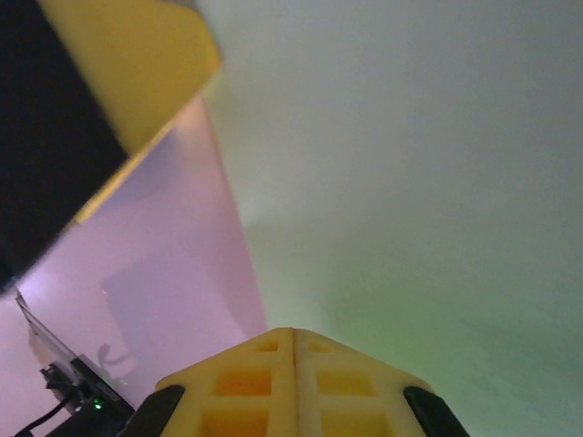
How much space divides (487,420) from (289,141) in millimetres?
87

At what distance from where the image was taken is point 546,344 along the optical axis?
7.3 cm

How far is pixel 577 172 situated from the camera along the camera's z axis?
0.190ft

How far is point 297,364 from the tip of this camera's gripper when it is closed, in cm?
2.3

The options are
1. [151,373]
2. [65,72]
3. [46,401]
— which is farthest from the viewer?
[46,401]

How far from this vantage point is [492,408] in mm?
88

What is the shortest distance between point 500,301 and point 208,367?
0.062m

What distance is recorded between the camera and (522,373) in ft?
0.258

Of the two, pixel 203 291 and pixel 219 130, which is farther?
pixel 203 291

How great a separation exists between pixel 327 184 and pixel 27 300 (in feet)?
1.948

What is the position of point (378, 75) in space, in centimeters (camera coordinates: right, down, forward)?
(1.8, -2.9, 7.1)

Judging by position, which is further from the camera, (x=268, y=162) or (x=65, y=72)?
(x=268, y=162)

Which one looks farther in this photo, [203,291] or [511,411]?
[203,291]

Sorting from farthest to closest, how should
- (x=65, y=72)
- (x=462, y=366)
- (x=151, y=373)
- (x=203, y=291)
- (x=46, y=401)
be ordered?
(x=46, y=401)
(x=151, y=373)
(x=203, y=291)
(x=462, y=366)
(x=65, y=72)

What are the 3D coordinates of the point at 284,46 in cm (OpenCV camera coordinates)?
(-0.1, -3.9, 8.2)

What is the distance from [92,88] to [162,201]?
0.269 ft

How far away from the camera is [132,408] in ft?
1.223

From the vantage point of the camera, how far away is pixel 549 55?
54 mm

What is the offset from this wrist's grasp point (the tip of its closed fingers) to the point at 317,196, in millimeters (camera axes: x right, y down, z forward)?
(6, -40, 0)

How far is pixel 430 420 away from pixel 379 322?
4.4cm

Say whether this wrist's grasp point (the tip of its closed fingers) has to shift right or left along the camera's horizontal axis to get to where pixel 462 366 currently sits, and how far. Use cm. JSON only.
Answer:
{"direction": "right", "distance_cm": 4.1}

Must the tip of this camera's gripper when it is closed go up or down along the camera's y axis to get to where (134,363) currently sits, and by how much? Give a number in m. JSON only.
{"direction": "down", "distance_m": 0.085}

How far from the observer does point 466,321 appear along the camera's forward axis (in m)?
0.082

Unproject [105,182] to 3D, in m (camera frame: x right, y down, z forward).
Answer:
(-0.038, -0.007, 0.073)

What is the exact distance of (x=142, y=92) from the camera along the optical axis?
0.073 meters

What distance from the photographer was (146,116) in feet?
0.243

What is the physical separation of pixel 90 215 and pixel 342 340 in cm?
16.7
